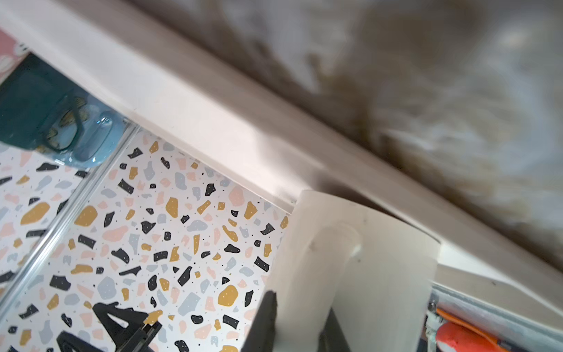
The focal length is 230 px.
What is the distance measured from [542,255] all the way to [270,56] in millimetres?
110

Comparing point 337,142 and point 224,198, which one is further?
point 224,198

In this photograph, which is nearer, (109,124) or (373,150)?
(373,150)

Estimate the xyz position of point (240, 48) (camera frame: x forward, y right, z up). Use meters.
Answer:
(0.065, -0.011, 0.033)

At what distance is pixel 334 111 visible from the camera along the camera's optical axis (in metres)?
0.07

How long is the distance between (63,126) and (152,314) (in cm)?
62.7

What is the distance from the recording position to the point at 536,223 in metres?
0.06

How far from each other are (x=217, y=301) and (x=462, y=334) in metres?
0.75

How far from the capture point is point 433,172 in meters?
0.07

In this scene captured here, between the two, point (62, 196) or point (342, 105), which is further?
point (62, 196)

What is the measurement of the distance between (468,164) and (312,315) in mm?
63

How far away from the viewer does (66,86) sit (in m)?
0.32

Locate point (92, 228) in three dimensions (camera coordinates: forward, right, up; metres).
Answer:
(0.771, -0.589, -0.152)

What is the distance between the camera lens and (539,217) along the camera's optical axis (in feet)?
0.19

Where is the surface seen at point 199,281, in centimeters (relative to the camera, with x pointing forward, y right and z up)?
(76.8, -25.8, -31.3)

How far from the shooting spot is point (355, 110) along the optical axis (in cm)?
6.2

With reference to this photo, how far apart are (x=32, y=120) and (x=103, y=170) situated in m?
0.55

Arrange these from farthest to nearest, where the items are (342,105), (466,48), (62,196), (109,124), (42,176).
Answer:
(62,196)
(42,176)
(109,124)
(342,105)
(466,48)

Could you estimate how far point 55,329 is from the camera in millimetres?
733

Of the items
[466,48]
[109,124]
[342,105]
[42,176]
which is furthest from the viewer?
[42,176]

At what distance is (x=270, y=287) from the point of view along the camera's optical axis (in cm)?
10.3

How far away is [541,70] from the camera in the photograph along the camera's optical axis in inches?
1.20

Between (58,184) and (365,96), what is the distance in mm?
908
